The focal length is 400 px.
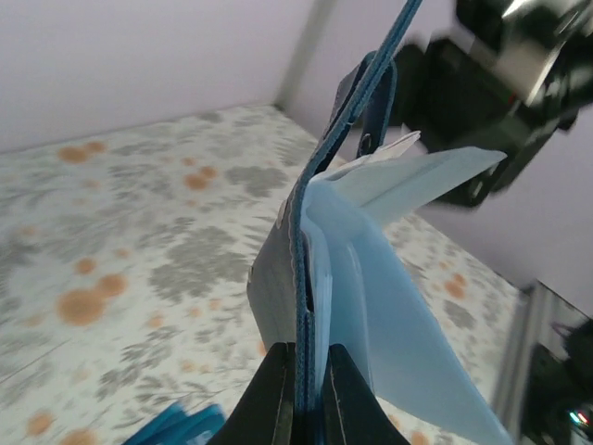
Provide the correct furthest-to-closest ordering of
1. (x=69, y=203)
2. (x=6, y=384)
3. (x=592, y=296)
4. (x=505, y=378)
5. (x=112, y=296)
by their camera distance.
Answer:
1. (x=592, y=296)
2. (x=505, y=378)
3. (x=69, y=203)
4. (x=112, y=296)
5. (x=6, y=384)

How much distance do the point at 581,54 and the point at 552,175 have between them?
0.60 metres

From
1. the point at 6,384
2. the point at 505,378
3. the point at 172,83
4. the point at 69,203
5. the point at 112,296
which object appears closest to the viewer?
the point at 6,384

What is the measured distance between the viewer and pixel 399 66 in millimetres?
253

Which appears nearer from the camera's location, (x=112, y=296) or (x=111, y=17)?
(x=112, y=296)

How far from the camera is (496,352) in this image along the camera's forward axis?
0.64 m

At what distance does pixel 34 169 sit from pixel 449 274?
0.69 m

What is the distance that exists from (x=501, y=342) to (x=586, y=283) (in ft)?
0.96

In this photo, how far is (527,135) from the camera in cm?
22.4

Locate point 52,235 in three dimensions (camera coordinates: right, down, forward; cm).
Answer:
(-29.1, 1.5, 47.8)

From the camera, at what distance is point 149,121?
720 mm

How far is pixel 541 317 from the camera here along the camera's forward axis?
0.75 m

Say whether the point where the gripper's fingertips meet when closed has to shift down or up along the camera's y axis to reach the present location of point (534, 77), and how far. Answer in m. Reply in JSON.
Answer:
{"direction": "up", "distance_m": 0.116}

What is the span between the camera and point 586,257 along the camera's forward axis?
782 mm

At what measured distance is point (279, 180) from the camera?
750mm

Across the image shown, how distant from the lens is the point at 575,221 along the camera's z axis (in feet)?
2.52

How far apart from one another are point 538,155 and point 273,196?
0.52 metres

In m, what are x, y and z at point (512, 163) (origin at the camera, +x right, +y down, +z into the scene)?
(0.126, -0.034, 0.231)

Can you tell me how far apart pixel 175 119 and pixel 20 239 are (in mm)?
384

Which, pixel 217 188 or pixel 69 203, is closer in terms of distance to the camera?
pixel 69 203

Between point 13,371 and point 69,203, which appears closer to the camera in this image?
point 13,371

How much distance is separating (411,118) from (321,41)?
0.73 meters

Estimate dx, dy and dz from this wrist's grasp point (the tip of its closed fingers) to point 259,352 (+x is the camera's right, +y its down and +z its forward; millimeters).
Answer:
(-46, 118, 375)

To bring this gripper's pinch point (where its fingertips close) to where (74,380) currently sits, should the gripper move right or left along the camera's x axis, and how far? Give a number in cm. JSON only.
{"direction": "left", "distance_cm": 21.0}

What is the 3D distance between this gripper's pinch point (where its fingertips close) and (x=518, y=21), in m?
0.20

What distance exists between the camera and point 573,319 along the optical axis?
792 mm

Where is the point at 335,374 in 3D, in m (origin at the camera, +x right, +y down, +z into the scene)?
(0.007, 0.028, 0.074)
